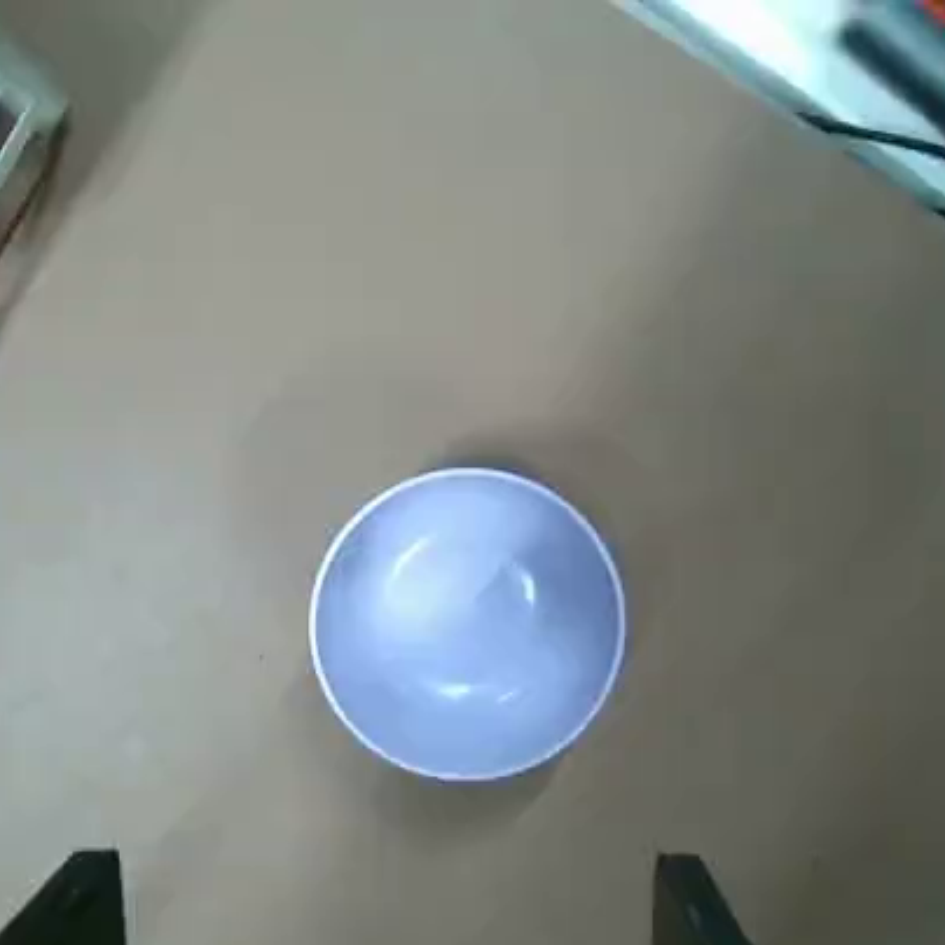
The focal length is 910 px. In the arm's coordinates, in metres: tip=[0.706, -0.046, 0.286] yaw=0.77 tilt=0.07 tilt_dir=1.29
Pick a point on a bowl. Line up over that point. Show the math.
Bowl: at (466, 621)
Spot straight below the gripper: (397, 625)
Gap right in the image ≈ 0.034 m
Gap up in the image ≈ 0.002 m
Image right, in the arm's axes = (cos(yaw), sin(yaw)) = (cos(0.77), sin(0.77)) = (0.718, 0.696)
Image up, in the arm's axes = (-sin(yaw), cos(yaw)) = (-0.696, 0.718)
Move = gap right * image right + gap up * image up = 0.034 * (0.718, 0.696) + 0.002 * (-0.696, 0.718) = (0.023, 0.025) m
Goal = tip + move = (0.706, -0.046) + (0.023, 0.025) = (0.729, -0.021) m
Length of the move = sqrt(0.023^2 + 0.025^2) = 0.034 m
Lined up before moving (within 0.02 m)? 0.034 >= 0.02, so no
